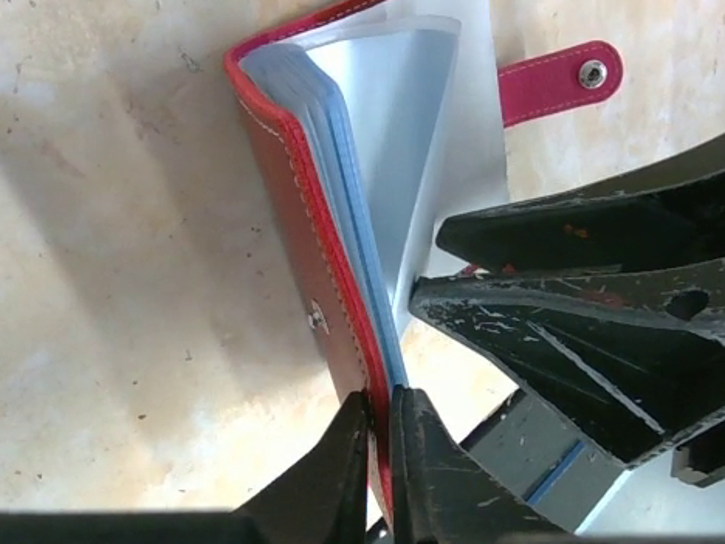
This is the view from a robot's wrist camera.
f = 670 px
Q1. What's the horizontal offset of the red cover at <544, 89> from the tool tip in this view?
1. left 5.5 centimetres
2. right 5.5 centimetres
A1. 2. right 5.5 centimetres

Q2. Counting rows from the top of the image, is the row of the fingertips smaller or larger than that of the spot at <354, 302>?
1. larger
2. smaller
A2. 1. larger

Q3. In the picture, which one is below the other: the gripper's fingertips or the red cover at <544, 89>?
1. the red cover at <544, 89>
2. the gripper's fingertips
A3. 2. the gripper's fingertips

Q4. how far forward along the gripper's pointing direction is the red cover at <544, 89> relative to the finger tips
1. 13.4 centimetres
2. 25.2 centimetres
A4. 1. 13.4 centimetres

